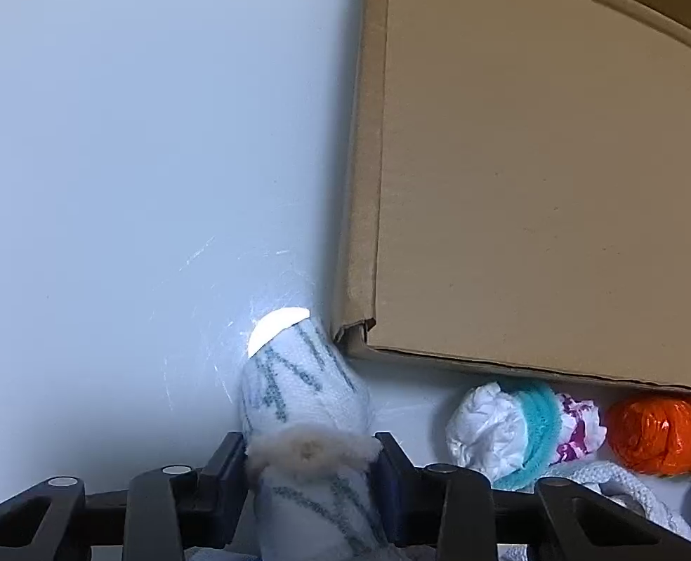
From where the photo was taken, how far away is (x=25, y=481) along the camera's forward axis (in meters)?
0.164

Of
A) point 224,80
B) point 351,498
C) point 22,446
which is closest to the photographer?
point 351,498

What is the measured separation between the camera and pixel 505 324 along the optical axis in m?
0.205

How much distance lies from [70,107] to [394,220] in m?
0.151

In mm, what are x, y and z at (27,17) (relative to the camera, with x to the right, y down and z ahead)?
(-160, -140, 208)

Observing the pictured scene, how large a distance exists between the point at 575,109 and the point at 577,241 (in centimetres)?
7.2

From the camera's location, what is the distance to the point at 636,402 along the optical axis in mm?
188

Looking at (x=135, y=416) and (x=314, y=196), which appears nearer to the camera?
(x=135, y=416)

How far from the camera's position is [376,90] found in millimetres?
170

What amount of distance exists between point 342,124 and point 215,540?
0.173 metres

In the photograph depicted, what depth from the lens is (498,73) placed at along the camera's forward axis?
233 millimetres

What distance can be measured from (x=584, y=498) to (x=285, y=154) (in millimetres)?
171

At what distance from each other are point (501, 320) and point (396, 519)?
123mm

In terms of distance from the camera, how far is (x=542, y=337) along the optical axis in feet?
0.678

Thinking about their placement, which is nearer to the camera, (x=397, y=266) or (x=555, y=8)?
(x=397, y=266)

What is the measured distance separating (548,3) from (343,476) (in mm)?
274

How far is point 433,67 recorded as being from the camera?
0.747 feet

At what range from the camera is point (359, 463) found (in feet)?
0.395

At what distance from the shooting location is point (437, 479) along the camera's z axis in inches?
4.00

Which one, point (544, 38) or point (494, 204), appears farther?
point (544, 38)

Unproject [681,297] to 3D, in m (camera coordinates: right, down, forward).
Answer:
(0.172, 0.005, 0.227)

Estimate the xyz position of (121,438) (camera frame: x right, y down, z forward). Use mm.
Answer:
(-83, 58, 175)

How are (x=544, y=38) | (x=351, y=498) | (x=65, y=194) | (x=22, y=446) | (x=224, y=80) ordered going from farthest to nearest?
1. (x=544, y=38)
2. (x=224, y=80)
3. (x=65, y=194)
4. (x=22, y=446)
5. (x=351, y=498)
